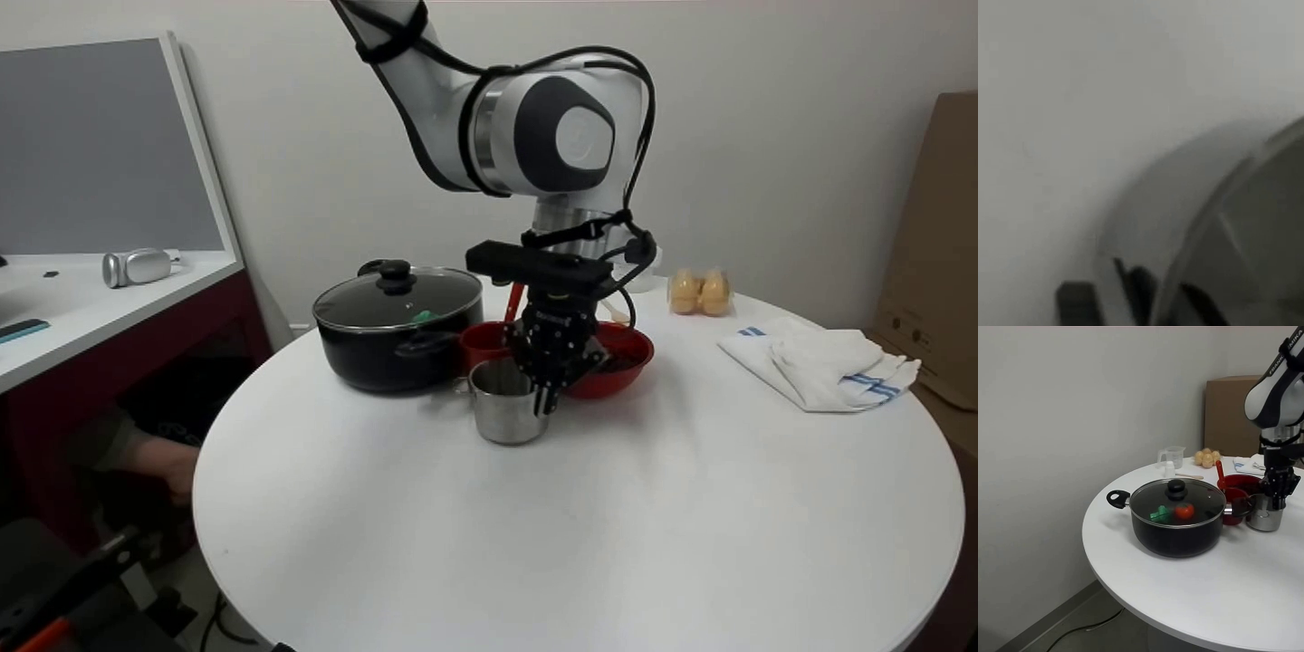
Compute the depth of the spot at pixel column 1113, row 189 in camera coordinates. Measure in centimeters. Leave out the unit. 20.8
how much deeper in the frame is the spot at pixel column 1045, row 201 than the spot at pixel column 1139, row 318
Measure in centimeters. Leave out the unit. 5.0
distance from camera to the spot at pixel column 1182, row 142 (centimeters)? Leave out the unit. 21.2
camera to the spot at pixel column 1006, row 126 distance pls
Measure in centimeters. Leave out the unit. 20.2
